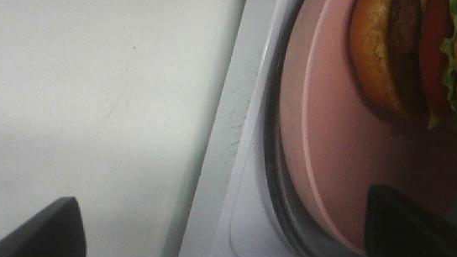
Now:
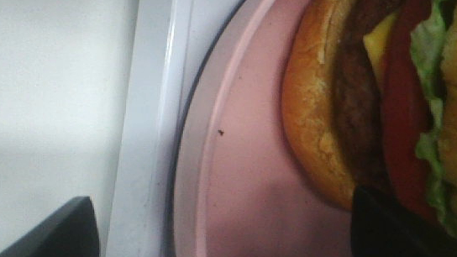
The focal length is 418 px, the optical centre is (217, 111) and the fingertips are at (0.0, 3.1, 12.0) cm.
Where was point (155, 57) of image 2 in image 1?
out of view
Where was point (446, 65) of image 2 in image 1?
out of view
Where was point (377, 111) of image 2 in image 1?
[418, 25]
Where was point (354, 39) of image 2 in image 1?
out of view
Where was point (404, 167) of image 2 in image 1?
[431, 59]
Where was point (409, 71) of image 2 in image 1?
out of view
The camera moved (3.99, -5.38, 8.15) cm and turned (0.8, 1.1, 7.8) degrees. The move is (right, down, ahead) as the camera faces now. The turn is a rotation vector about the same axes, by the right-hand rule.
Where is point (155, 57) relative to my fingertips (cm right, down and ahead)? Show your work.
In image 1: out of view, so can't triangulate
Estimated depth ≈ 15.3 cm
Right of the camera = (x - centre x) * depth / focal length = (155 - 217) * 15.3 / 418 = -2.3 cm
Down from the camera = (y - centre y) * depth / focal length = (57 - 111) * 15.3 / 418 = -2.0 cm
From the fingertips = (right, down, depth) - fingertips = (-2.3, -2.0, 15.3) - (0.0, 3.1, 12.0) = (-2.3, -5.1, 3.3) cm
Between the fingers? no
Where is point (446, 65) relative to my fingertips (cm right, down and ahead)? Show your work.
In image 1: out of view, so can't triangulate
Estimated depth ≈ 12.2 cm
Right of the camera = (x - centre x) * depth / focal length = (446 - 217) * 12.2 / 418 = 6.7 cm
Down from the camera = (y - centre y) * depth / focal length = (65 - 111) * 12.2 / 418 = -1.3 cm
From the fingertips = (right, down, depth) - fingertips = (6.7, -1.3, 12.2) - (0.0, 3.1, 12.0) = (6.7, -4.4, 0.2) cm
Between the fingers? no
